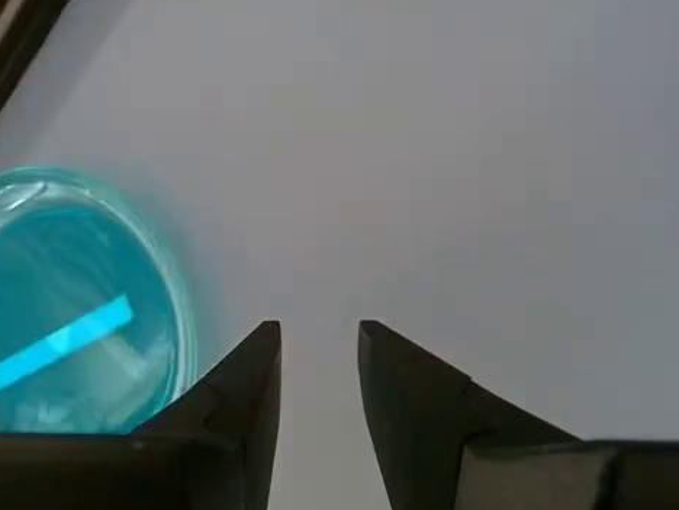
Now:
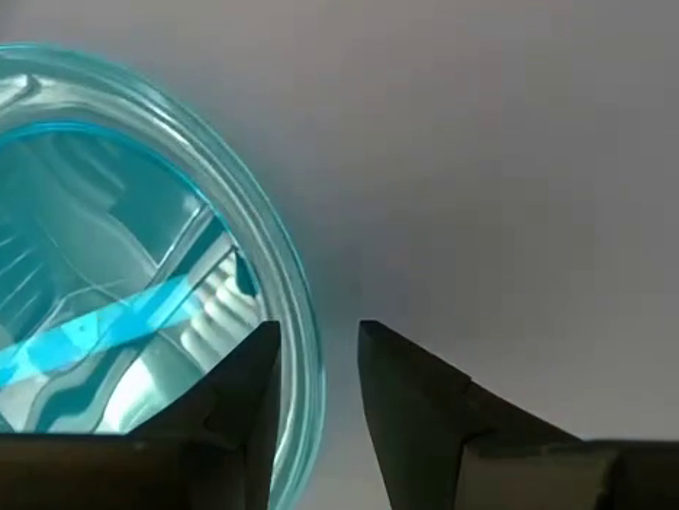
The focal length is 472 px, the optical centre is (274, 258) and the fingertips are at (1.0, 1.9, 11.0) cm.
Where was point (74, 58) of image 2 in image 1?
[71, 174]
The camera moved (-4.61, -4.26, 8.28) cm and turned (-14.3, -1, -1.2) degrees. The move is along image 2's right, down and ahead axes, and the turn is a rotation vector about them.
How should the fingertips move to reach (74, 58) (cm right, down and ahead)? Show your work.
Match in image 1: (71, 174)
Lens distortion: too large to triangulate
Depth by eye ≈ 12.6 cm
Right of the camera = (x - centre x) * depth / focal length = (74 - 274) * 12.6 / 472 = -5.3 cm
Down from the camera = (y - centre y) * depth / focal length = (58 - 258) * 12.6 / 472 = -5.3 cm
From the fingertips = (right, down, depth) - fingertips = (-5.3, -5.3, 12.6) - (1.0, 1.9, 11.0) = (-6.3, -7.2, 1.6) cm
Between the fingers? no
